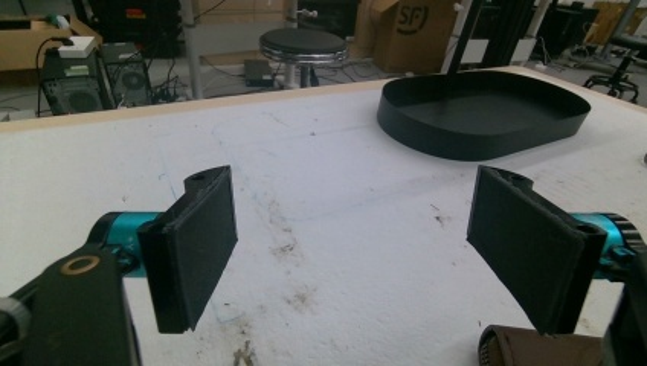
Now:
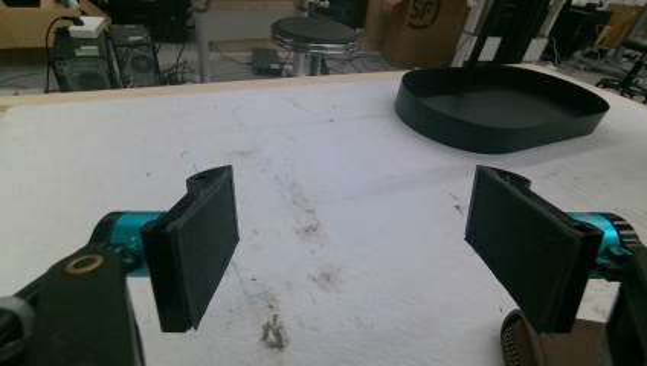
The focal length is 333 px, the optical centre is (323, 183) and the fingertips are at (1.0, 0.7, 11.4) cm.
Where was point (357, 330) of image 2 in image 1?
[332, 353]
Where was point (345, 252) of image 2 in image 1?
[322, 271]
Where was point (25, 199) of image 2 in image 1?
out of view
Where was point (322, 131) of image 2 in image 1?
[303, 146]
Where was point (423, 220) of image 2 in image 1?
[402, 233]
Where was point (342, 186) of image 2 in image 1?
[321, 202]
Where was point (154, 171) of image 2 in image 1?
[130, 195]
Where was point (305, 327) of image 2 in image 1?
[278, 352]
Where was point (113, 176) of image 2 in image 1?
[88, 202]
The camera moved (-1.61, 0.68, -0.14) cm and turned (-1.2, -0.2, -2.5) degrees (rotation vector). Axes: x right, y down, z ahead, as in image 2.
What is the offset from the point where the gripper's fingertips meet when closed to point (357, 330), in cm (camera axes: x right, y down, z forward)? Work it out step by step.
Same point in image 1: (332, 353)
Lens distortion: small
Corrected for the turn = (332, 353) rotated by (1.2, 0.2, 2.5) degrees = (326, 345)
Parallax in x = 326 − 357 = -31 px
Pixels from centre = 326 − 323 = 3 px
Depth = (focal length × move right − pixels from centre × move ahead) ÷ parallax = (333 × (-1.61) − 3 × (-0.14)) ÷ (-31) = (-536.13 − (-0.42)) ÷ (-31) = -535.71 ÷ (-31) = 17.3 cm
Right of the camera = (x − centre x) × depth ÷ focal length = (357 − 323) × 17.3 ÷ 333 = 1.8 cm
Down from the camera = (y − centre y) × depth ÷ focal length = (330 − 183) × 17.3 ÷ 333 = 7.6 cm
Offset = (right, down, depth) − fingertips = (1.8, 7.6, 17.3) − (1.0, 0.7, 11.4) = (0.8, 6.9, 5.9) cm
Is that point where the fingertips would close? no
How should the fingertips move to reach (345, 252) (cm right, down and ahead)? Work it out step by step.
Same point in image 1: (322, 271)
Lens distortion: small
Corrected for the turn = (322, 271) rotated by (1.2, 0.2, 2.5) degrees = (319, 263)
Parallax in x = 319 − 345 = -26 px
Pixels from centre = 319 − 323 = -4 px
Depth = (focal length × move right − pixels from centre × move ahead) ÷ parallax = (333 × (-1.61) − (-4) × (-0.14)) ÷ (-26) = (-536.13 − 0.56) ÷ (-26) = -536.69 ÷ (-26) = 20.6 cm
Right of the camera = (x − centre x) × depth ÷ focal length = (345 − 323) × 20.6 ÷ 333 = 1.4 cm
Down from the camera = (y − centre y) × depth ÷ focal length = (252 − 183) × 20.6 ÷ 333 = 4.3 cm
Offset = (right, down, depth) − fingertips = (1.4, 4.3, 20.6) − (1.0, 0.7, 11.4) = (0.4, 3.6, 9.2) cm
Is that point where the fingertips would close? no
